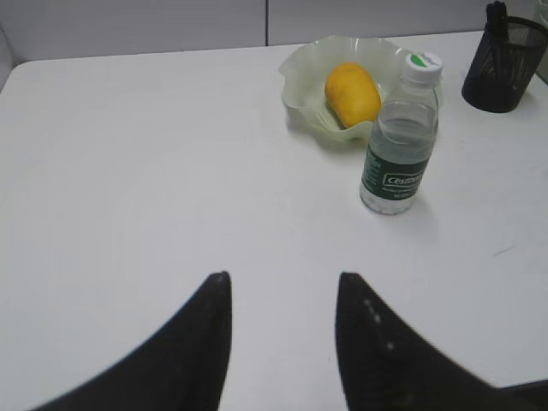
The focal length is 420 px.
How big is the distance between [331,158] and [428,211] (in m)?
0.129

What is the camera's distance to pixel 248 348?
35.8 centimetres

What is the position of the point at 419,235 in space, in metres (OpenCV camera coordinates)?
(0.153, 0.047, 0.441)

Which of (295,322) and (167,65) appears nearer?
(295,322)

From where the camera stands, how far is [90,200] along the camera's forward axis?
469 mm

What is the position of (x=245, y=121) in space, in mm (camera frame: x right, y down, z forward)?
(-38, -94, 570)

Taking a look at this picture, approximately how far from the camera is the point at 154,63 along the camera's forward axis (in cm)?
66.6

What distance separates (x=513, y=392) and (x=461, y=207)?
19.4 cm

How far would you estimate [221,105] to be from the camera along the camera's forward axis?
0.593 m

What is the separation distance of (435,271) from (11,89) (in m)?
0.613

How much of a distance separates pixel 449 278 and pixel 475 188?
0.443 ft

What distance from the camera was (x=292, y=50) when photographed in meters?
0.697

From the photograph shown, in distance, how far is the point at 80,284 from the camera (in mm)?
398

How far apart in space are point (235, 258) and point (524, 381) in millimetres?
267

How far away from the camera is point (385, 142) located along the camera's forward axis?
0.397 meters

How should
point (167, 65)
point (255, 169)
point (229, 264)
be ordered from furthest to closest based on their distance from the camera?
point (167, 65)
point (255, 169)
point (229, 264)

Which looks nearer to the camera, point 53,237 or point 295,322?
point 295,322

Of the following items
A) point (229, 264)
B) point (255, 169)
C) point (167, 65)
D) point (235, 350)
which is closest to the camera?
point (235, 350)

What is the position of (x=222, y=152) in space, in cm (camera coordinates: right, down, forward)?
(-6.4, -4.7, 52.5)

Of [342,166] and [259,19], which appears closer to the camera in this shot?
[342,166]

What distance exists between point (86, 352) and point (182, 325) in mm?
319

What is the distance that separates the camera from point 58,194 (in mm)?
474

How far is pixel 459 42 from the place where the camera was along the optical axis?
2.367ft
